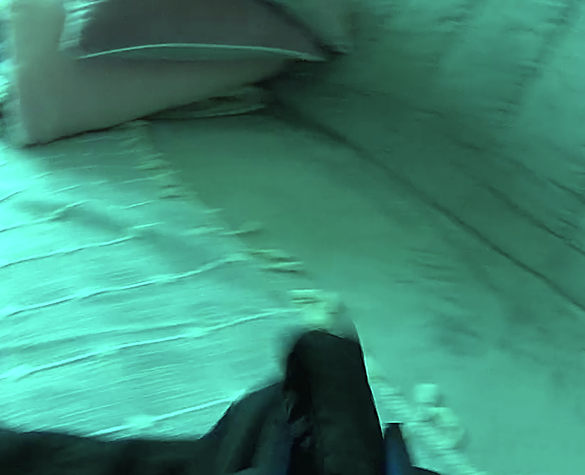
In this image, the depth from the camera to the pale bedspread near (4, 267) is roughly 350 millimeters.
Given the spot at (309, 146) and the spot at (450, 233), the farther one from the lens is the spot at (309, 146).
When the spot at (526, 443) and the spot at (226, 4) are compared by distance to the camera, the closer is the spot at (526, 443).
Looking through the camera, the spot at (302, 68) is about 819 millimeters away.
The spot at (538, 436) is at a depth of 284 millimeters.
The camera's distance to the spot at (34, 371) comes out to 263 millimeters.
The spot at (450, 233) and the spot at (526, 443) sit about 318 millimeters from each other.
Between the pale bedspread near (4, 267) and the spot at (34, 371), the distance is 142 millimeters.
